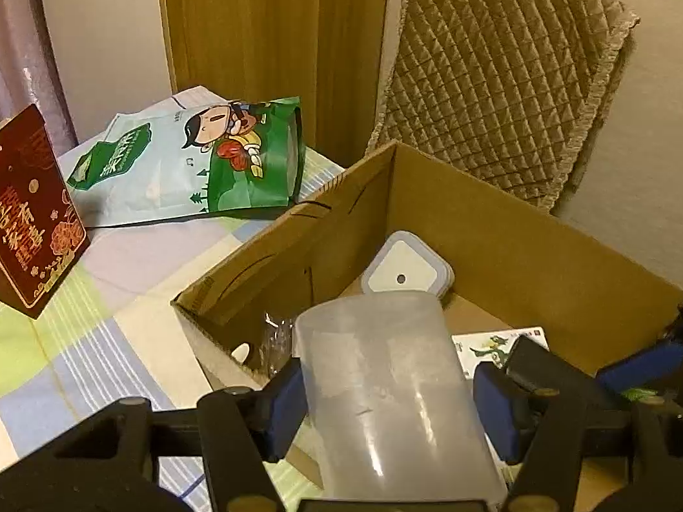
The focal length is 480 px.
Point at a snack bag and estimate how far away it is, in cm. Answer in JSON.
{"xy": [199, 164], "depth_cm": 44.5}
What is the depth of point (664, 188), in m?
0.777
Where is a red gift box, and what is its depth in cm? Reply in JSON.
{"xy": [11, 216], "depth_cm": 30.7}
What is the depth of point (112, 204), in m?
0.444
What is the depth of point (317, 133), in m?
0.989
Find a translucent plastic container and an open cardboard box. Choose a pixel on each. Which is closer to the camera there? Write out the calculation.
Translucent plastic container: pixel (392, 397), depth ~ 12.8 cm
Open cardboard box: pixel (534, 255), depth ~ 35.0 cm
Comparison: 12.8 < 35.0
Closer to the camera: translucent plastic container
